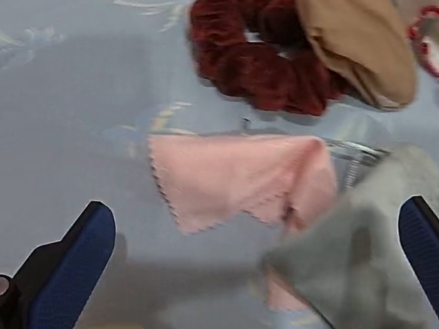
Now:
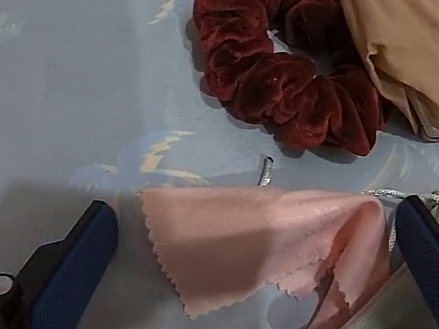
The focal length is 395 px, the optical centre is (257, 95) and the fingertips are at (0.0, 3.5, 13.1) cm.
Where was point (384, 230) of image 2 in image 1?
[330, 163]
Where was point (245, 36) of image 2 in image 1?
[224, 31]
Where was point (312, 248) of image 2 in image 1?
[277, 183]
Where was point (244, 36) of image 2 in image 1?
[224, 31]
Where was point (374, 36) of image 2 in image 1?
[313, 22]
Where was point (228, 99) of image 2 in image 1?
[215, 78]
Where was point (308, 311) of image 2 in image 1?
[276, 235]
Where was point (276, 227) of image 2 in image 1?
[241, 157]
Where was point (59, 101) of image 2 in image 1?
[93, 85]
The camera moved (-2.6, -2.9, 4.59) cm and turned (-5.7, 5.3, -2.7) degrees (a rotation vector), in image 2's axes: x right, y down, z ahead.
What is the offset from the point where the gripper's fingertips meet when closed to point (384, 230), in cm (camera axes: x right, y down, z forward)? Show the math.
In image 1: (330, 163)
Lens distortion: too large to triangulate
Depth by eye ≈ 11.2 cm
Right of the camera ≈ 3.9 cm
Down from the camera ≈ 4.2 cm
Offset = (right, down, depth) − fingertips = (3.9, 4.2, 11.2) − (0.0, 3.5, 13.1) = (3.9, 0.7, -1.9) cm
Would the fingertips close on that exact spot? maybe
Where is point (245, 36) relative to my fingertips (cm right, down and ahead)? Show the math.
In image 1: (224, 31)
Lens distortion: small
Corrected for the turn = (224, 31) rotated by (5.7, -5.3, 2.7) degrees = (190, -14)
Shift in x = 190 − 245 = -55 px
Pixels from centre = 190 − 257 = -67 px
Depth = (focal length × move right − pixels from centre × move ahead) ÷ shift = (395 × (-2.6) − (-67) × 4.59) ÷ (-55) = (-1027 − (-307.53)) ÷ (-55) = -719.47 ÷ (-55) = 13.1 cm
Right of the camera = (x − centre x) × depth ÷ focal length = (245 − 257) × 13.1 ÷ 395 = -0.4 cm
Down from the camera = (y − centre y) × depth ÷ focal length = (36 − 95) × 13.1 ÷ 395 = -2.0 cm
Offset = (right, down, depth) − fingertips = (-0.4, -2.0, 13.1) − (0.0, 3.5, 13.1) = (-0.4, -5.5, 0.0) cm
Would the fingertips close on that exact spot? no
